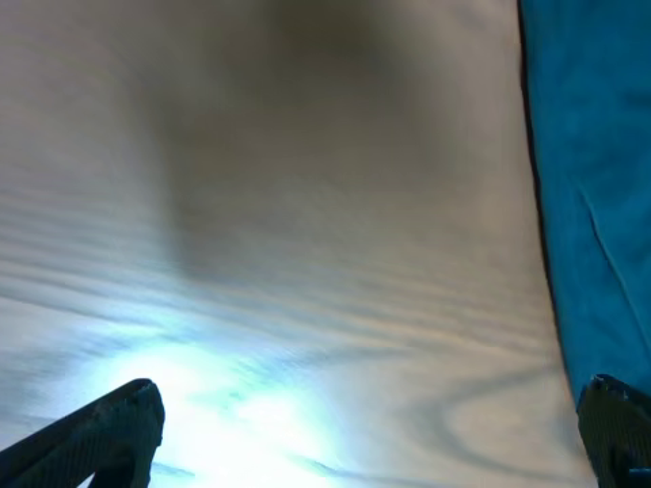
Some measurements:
Need depth of point [261, 424] from the camera. Give it in cm. -> It's about 22.1 cm away.
Between point [640, 377] and point [187, 405], which is nearer the lens? -> Point [187, 405] is closest.
What's the distance to point [125, 92] from the camera position? Give it in cm. -> Close to 19.8 cm.
distance camera point [425, 415]
Give it in cm. -> About 24.1 cm from the camera.
How far apart, point to point, are point [125, 92] and point [640, 377]? Give it in cm. -> I get 33.7 cm.
